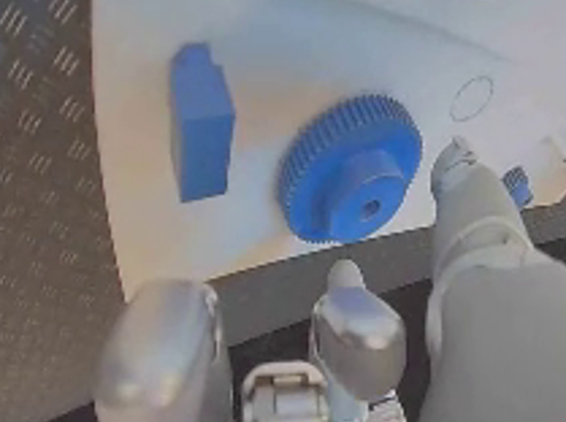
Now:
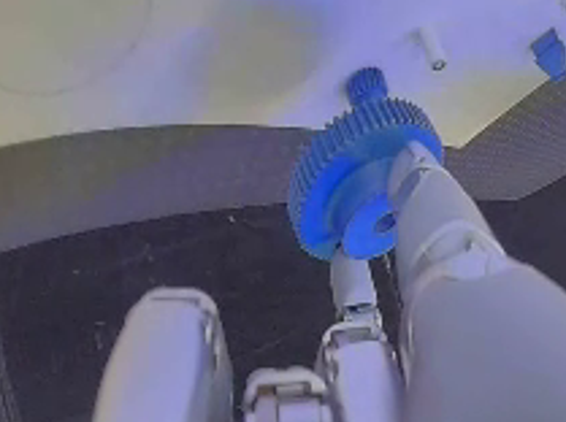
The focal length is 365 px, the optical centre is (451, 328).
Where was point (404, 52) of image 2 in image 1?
[540, 153]
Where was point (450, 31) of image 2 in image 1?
[565, 127]
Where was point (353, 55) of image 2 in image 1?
[505, 162]
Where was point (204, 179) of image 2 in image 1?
[386, 269]
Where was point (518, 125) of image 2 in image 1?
out of view
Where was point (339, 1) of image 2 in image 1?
[506, 131]
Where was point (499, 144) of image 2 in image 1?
out of view
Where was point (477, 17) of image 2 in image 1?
out of view
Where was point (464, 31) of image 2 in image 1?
out of view
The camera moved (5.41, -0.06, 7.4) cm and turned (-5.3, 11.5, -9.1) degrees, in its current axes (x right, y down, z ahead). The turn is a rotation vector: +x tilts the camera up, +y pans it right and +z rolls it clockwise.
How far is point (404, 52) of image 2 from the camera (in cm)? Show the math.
In image 1: (540, 153)
Lens distortion: too large to triangulate
Estimated depth ≈ 17.4 cm
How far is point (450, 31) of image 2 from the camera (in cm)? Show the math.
In image 1: (565, 127)
Lens distortion: too large to triangulate
Estimated depth ≈ 17.3 cm
